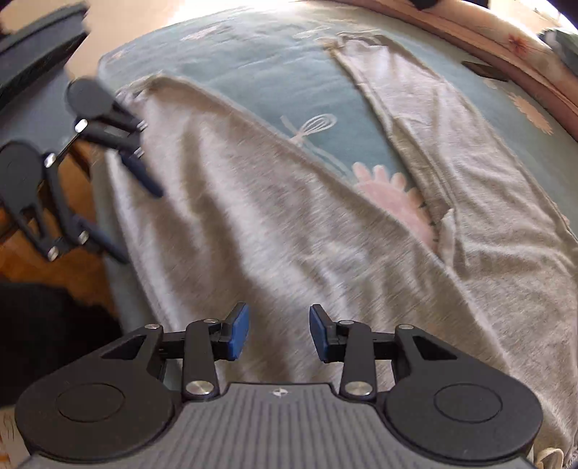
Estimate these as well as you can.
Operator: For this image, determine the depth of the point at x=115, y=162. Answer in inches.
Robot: 12 in.
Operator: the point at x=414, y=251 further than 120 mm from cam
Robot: Yes.
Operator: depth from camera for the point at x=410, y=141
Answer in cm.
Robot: Depth: 28 cm.
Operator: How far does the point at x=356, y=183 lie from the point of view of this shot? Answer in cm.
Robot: I'd say 26 cm.
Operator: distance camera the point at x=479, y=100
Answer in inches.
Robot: Somewhere near 14 in.
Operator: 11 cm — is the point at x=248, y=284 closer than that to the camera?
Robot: No.
